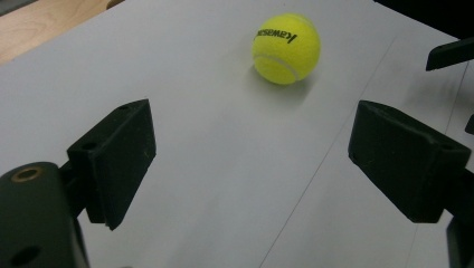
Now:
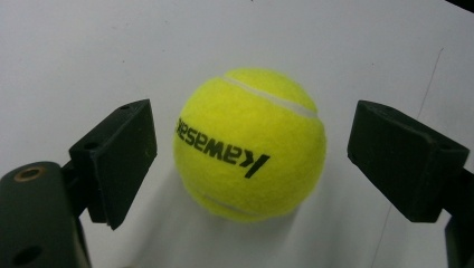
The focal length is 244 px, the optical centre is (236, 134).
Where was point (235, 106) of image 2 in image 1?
[284, 19]
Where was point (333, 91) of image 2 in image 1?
[329, 49]
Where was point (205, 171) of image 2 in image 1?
[271, 43]
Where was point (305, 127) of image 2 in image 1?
[311, 30]
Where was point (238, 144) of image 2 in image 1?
[285, 30]
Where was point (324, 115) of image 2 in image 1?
[323, 59]
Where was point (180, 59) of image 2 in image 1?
[246, 27]
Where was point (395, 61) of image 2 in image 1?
[367, 40]
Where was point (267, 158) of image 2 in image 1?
[296, 36]
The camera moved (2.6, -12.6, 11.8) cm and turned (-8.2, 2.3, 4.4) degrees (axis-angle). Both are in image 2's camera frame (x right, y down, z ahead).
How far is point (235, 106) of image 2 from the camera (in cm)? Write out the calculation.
In image 1: (284, 19)
Lens distortion: small
Corrected for the turn = (284, 19) rotated by (8.2, -2.3, -4.4) degrees = (266, -29)
Parallax in y = -29 − 106 = -135 px
Pixels from centre = -29 − 134 = -163 px
Depth = (focal length × move down − pixels from centre × move ahead) ÷ parallax = (244 × (-12.6) − (-163) × 11.8) ÷ (-135) = (-3074.4 − (-1923.4)) ÷ (-135) = -1151 ÷ (-135) = 8.5 cm
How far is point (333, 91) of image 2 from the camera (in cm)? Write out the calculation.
In image 1: (329, 49)
Lens distortion: small
Corrected for the turn = (329, 49) rotated by (8.2, -2.3, -4.4) degrees = (315, 2)
Parallax in y = 2 − 91 = -89 px
Pixels from centre = 2 − 134 = -132 px
Depth = (focal length × move down − pixels from centre × move ahead) ÷ parallax = (244 × (-12.6) − (-132) × 11.8) ÷ (-89) = (-3074.4 − (-1557.6)) ÷ (-89) = -1516.8 ÷ (-89) = 17.0 cm
